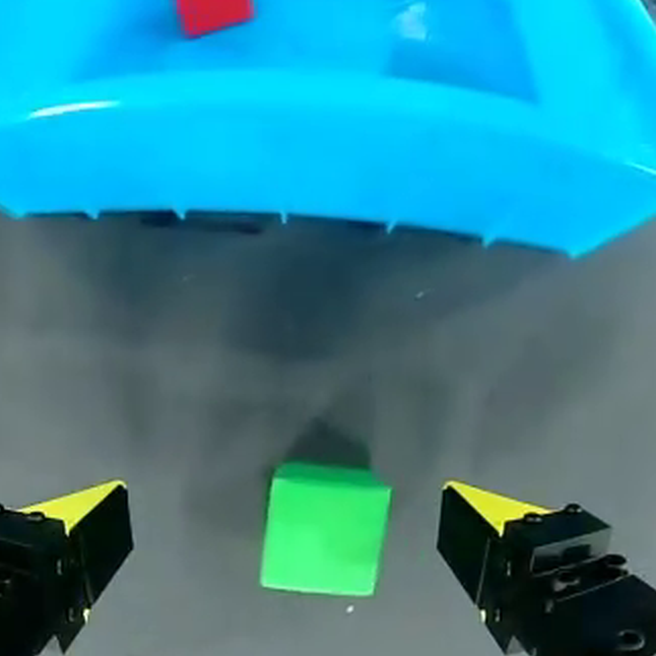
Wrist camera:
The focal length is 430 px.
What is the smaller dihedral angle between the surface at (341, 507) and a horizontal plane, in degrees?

6 degrees

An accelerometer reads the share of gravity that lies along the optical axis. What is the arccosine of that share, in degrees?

10 degrees

